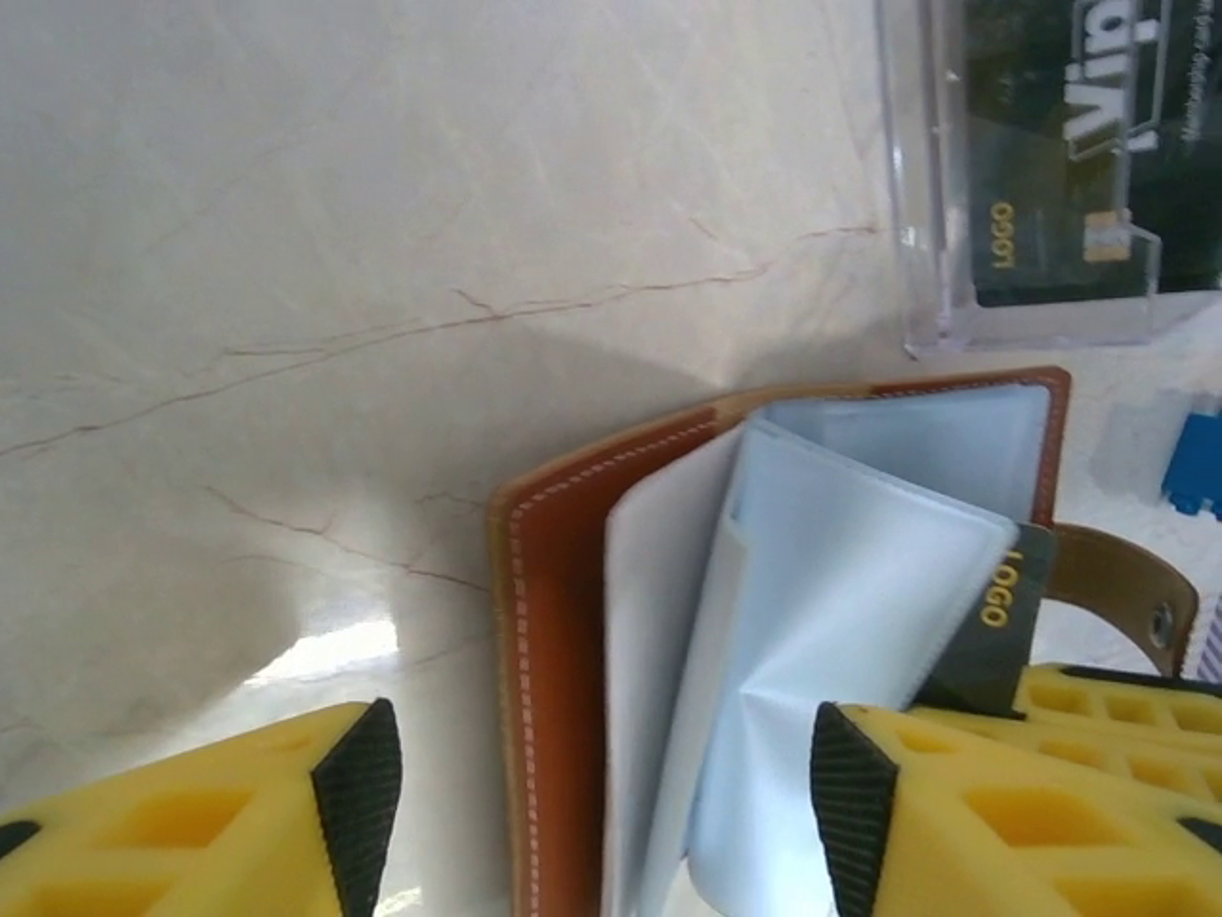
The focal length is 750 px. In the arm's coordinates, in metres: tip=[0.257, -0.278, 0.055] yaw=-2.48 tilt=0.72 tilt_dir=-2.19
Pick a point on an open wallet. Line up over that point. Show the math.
Open wallet: pixel (554, 631)
Going straight down, the gripper lands at: (453, 634)
Gap right in the image ≈ 0.014 m
Gap up in the image ≈ -0.001 m
Image right, in the arm's axes = (cos(yaw), sin(yaw)) = (cos(-2.48), sin(-2.48)) = (-0.789, -0.614)
Image up, in the arm's axes = (-sin(yaw), cos(yaw)) = (0.614, -0.789)
Move = gap right × image right + gap up × image up = 0.014 × (-0.789, -0.614) + (-0.001) × (0.614, -0.789) = (-0.012, -0.008) m
Target = tip + move = (0.257, -0.278) + (-0.012, -0.008) = (0.245, -0.286) m
Length of the move = √((-0.012)² + (-0.008)²) = 0.014 m
Already lined up (within 0.02 m)? 0.014 < 0.02, so yes
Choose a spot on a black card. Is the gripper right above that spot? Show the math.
Black card: pixel (990, 621)
Going straight down, the gripper lands at: (453, 634)
Gap right in the image ≈ 0.085 m
Gap up in the image ≈ -0.008 m
Image right, in the arm's axes = (cos(yaw), sin(yaw)) = (cos(-2.48), sin(-2.48)) = (-0.789, -0.614)
Image up, in the arm's axes = (-sin(yaw), cos(yaw)) = (0.614, -0.789)
Move = gap right × image right + gap up × image up = 0.085 × (-0.789, -0.614) + (-0.008) × (0.614, -0.789) = (-0.072, -0.046) m
Target = tip + move = (0.257, -0.278) + (-0.072, -0.046) = (0.185, -0.324) m
Length of the move = √((-0.072)² + (-0.046)²) = 0.085 m
Lined up (within 0.02 m)? 0.085 ≥ 0.02, so no
